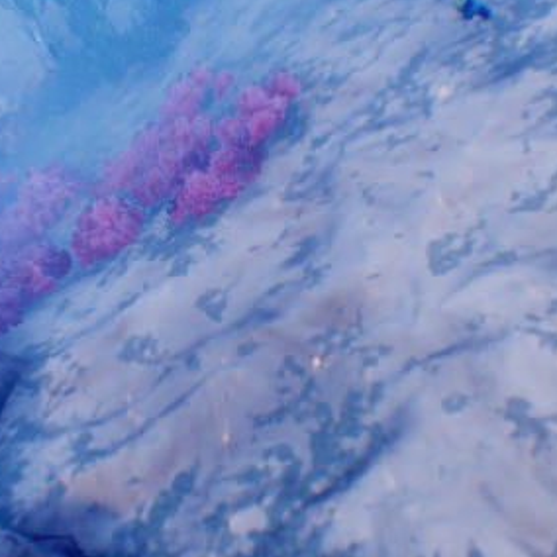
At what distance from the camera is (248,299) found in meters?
6.05

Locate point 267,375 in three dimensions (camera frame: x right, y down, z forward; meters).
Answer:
(-0.13, 0.80, 5.38)

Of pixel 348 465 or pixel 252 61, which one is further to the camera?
pixel 252 61

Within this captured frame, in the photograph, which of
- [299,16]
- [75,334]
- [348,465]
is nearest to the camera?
[348,465]

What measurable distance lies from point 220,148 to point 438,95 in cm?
243

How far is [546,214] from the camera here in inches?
209

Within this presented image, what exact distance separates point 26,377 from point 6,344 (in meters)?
0.95

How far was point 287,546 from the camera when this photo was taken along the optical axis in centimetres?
439

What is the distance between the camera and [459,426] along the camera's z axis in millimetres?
4502

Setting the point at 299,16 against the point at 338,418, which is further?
the point at 299,16

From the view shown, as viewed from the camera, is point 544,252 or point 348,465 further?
point 544,252

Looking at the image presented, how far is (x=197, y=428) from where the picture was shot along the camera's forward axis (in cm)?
527

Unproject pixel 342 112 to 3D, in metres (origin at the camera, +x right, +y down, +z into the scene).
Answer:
(0.70, -1.95, 7.40)

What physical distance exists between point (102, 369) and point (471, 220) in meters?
3.66

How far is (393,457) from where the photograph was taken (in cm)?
454

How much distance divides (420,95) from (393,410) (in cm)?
372

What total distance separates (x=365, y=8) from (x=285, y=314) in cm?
534

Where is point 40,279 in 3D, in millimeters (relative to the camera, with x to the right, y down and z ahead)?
(-3290, 3, 8240)

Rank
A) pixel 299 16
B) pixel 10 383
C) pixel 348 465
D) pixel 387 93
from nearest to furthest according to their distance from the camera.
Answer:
1. pixel 348 465
2. pixel 10 383
3. pixel 387 93
4. pixel 299 16

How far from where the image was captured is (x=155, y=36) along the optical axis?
13643 millimetres

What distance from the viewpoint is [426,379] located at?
4814 mm

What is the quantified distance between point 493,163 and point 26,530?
16.5ft

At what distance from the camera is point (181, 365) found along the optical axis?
5.81 meters
